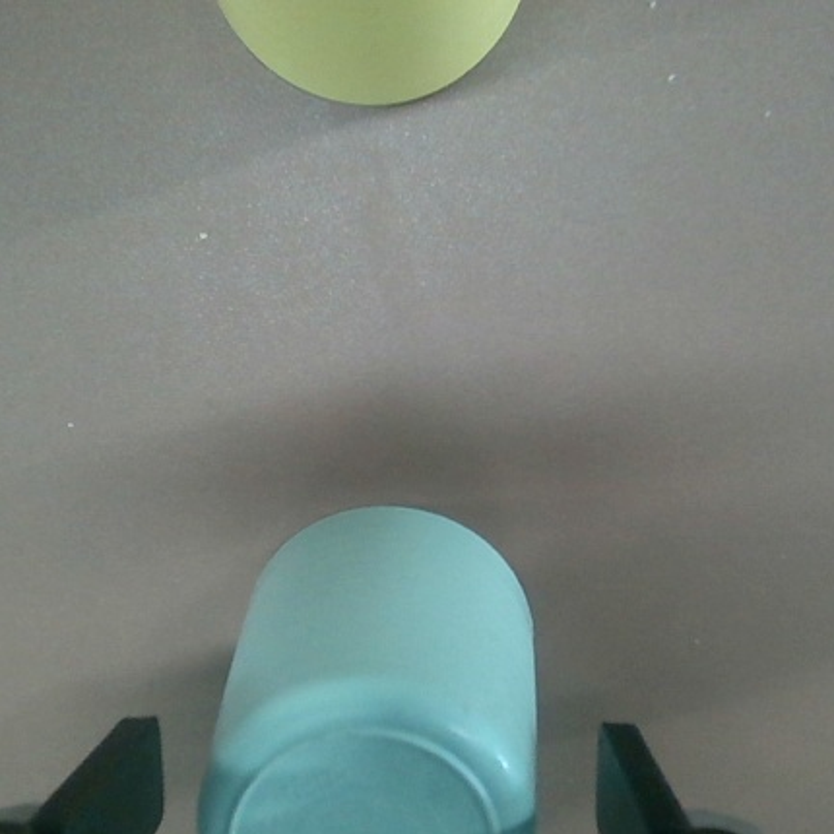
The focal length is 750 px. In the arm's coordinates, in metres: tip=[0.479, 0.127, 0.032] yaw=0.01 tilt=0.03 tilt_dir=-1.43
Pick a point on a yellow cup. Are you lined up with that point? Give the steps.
Yellow cup: at (344, 49)
Where the gripper would land: (388, 741)
Gap right in the picture ≈ -0.008 m
Gap up in the picture ≈ 0.146 m
Picture right, in the arm's axes = (cos(yaw), sin(yaw)) = (cos(0.01), sin(0.01)) = (1.000, 0.010)
Picture up, in the arm's axes = (-sin(yaw), cos(yaw)) = (-0.010, 1.000)
Move = gap right × picture right + gap up × picture up = -0.008 × (1.000, 0.010) + 0.146 × (-0.010, 1.000) = (-0.009, 0.146) m
New position = tip + move = (0.479, 0.127) + (-0.009, 0.146) = (0.470, 0.273) m
Length of the move = √((-0.009)² + 0.146²) = 0.146 m
Lined up (within 0.02 m)? 0.146 ≥ 0.02, so no
